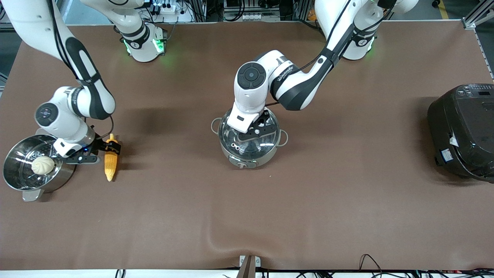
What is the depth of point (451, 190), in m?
1.03
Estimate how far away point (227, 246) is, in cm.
96.0
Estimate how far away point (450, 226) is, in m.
0.98
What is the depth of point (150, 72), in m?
1.26
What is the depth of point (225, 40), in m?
1.30
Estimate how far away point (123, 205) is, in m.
1.04
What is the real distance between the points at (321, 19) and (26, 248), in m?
1.31
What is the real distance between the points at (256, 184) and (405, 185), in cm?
61.5
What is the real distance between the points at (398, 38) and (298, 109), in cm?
101.4
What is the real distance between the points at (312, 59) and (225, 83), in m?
0.45
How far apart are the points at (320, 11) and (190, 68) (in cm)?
78.9
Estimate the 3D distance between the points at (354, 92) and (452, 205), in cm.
60.5
